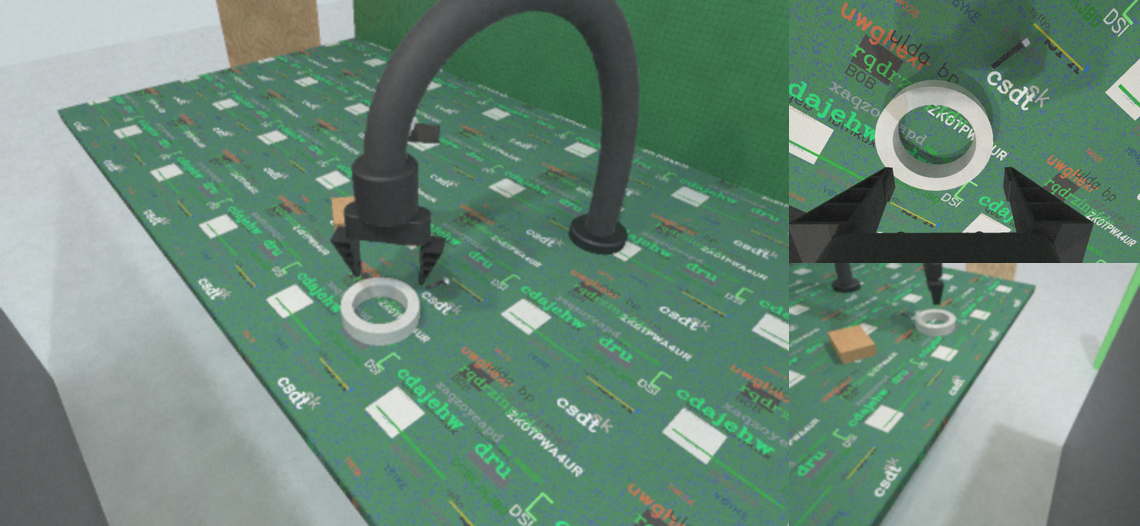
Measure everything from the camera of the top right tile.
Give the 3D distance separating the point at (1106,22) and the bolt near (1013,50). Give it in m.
0.08 m.
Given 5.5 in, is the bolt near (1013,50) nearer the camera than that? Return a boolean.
False
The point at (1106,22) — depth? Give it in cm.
20 cm.
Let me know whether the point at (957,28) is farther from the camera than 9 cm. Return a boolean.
True
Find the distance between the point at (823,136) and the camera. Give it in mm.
231 mm.
